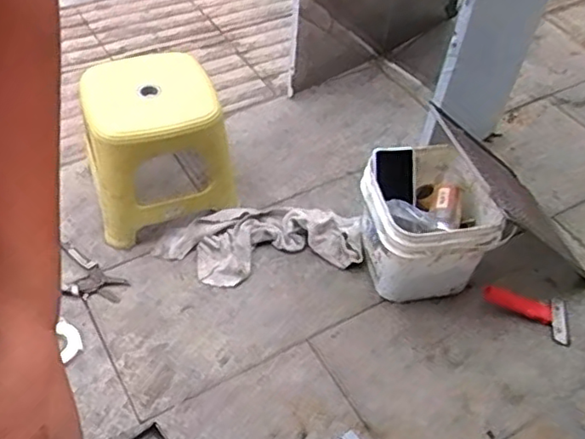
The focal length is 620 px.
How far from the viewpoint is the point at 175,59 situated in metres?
1.134

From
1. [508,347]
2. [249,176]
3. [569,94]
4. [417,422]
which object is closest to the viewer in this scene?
[417,422]

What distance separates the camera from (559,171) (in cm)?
142.3

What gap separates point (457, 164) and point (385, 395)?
0.421 metres

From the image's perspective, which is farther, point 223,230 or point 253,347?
point 223,230

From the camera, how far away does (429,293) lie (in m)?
1.104

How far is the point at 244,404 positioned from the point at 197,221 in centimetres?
36.2

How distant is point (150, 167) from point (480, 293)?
69.4 centimetres

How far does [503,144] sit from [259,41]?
0.646 m

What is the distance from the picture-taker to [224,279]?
112.3 centimetres

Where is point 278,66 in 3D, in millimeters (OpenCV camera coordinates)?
(-34, -368, 1499)

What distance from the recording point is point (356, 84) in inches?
60.35

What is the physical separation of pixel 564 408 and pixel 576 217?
0.501m

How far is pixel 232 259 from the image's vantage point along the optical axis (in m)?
1.140

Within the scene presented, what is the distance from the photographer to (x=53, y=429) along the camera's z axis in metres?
0.290

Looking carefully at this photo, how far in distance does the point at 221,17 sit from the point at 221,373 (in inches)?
39.69

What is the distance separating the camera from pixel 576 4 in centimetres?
184.2

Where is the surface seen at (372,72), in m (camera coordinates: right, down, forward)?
(0.203, -0.370, 1.567)

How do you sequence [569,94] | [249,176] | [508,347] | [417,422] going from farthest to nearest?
[569,94], [249,176], [508,347], [417,422]

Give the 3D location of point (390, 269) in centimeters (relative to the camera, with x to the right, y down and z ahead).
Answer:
(16.7, 8.5, 105.6)

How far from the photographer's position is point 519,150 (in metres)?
1.450

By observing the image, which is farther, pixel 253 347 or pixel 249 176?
pixel 249 176

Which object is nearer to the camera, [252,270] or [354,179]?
[252,270]
